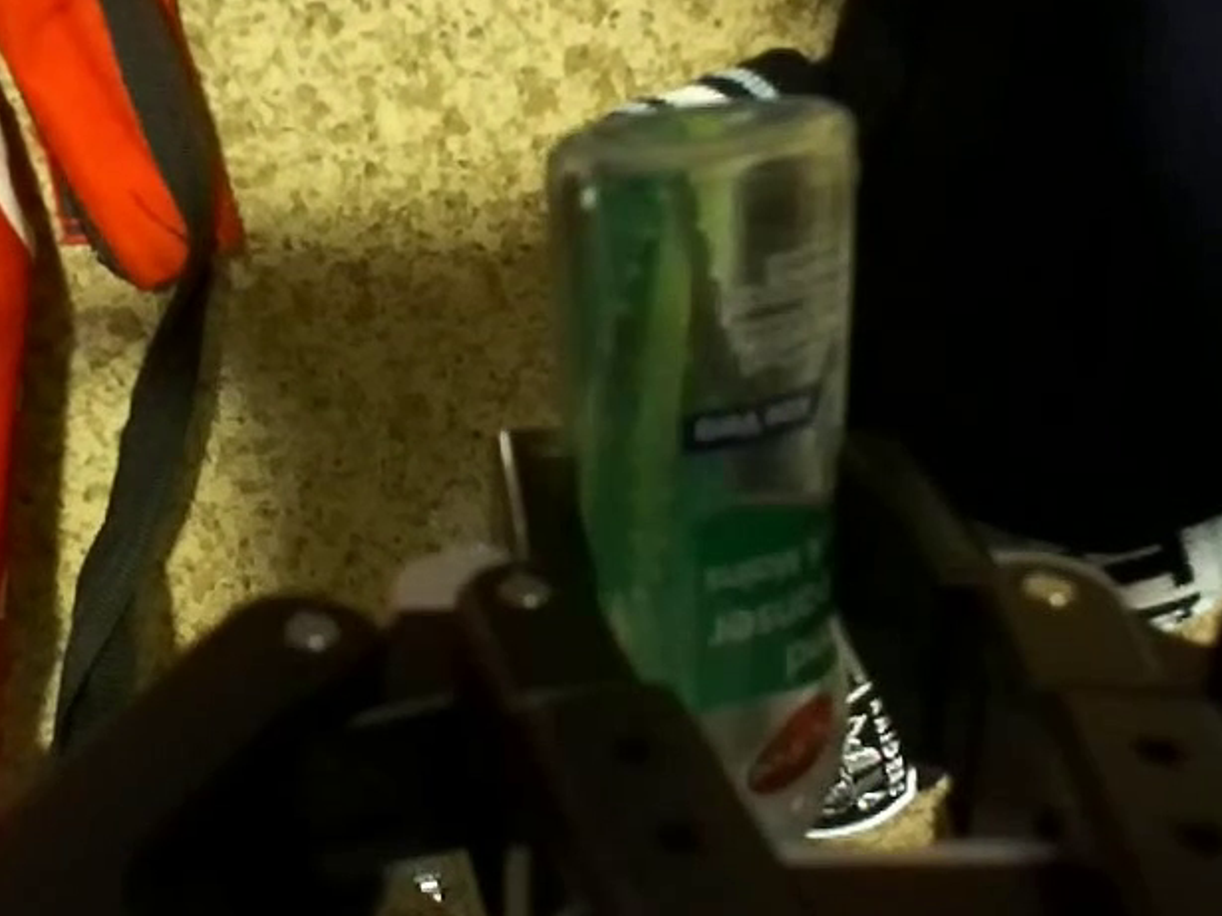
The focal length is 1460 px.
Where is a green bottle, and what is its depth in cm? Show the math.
Location: (698, 191)
Endpoints: (577, 470), (835, 470)
Apparent size = 835 - 577 = 258 px
Physical size ~ 2.7 cm
Distance from the camera = focal length * physical size / apparent size = 1460 * 2.7 / 258 = 15.3 cm
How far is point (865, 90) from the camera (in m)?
0.324
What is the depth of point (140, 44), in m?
0.300
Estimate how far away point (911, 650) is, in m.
0.143
